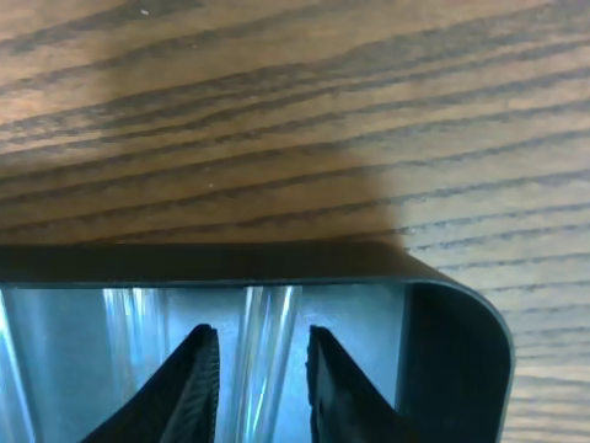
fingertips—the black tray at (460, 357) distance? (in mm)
53 mm away.
